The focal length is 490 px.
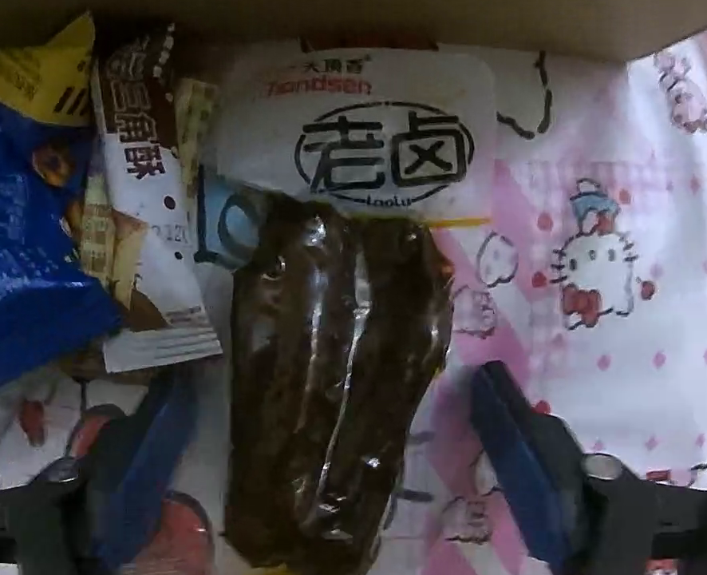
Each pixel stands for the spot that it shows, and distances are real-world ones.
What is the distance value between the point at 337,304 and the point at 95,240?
5.7cm

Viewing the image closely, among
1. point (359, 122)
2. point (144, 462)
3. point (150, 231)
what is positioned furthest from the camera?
point (359, 122)

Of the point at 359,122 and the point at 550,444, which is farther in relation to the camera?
the point at 359,122

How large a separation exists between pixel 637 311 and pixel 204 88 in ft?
0.411

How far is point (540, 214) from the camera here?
117mm

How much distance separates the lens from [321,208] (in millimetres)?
113

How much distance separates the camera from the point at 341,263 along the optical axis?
4.29 inches

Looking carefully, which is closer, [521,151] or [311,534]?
[311,534]

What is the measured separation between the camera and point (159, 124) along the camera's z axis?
10.3cm

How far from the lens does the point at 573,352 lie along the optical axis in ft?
0.365

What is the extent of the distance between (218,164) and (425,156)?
0.179ft

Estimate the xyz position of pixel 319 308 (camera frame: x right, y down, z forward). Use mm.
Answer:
(-7, 5, 106)

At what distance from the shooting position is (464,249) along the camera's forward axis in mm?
117

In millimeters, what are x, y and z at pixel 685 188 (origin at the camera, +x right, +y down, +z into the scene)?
(94, -25, 113)

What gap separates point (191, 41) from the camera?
120 millimetres

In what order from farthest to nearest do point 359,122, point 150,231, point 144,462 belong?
point 359,122, point 150,231, point 144,462

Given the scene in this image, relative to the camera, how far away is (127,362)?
0.099 metres

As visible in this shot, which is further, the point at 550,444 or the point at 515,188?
the point at 515,188

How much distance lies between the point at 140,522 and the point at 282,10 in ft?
0.370

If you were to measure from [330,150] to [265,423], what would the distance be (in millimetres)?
69

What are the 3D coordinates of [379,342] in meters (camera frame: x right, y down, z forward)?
(0.006, 0.012, 0.108)

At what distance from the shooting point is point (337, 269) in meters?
0.109
